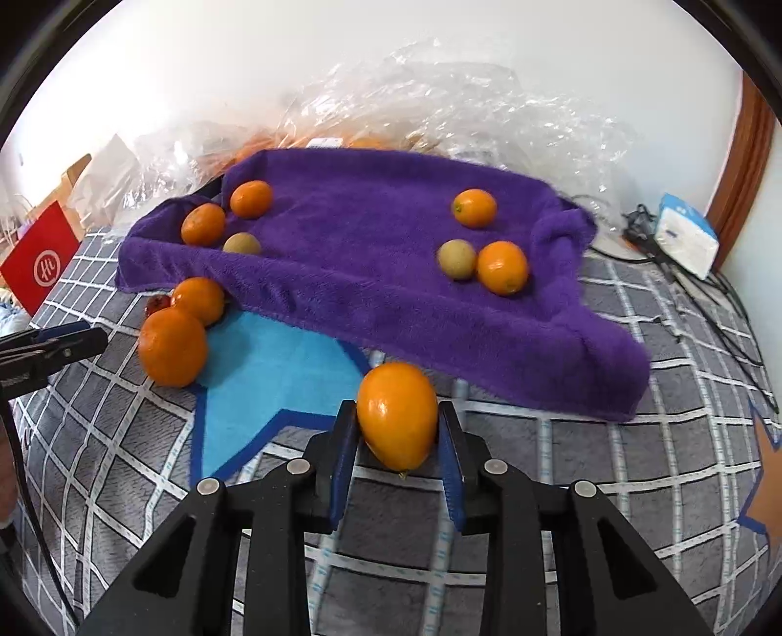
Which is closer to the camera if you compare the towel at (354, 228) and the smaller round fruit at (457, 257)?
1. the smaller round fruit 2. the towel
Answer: 1
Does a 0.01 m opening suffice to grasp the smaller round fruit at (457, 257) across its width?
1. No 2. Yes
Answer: 1
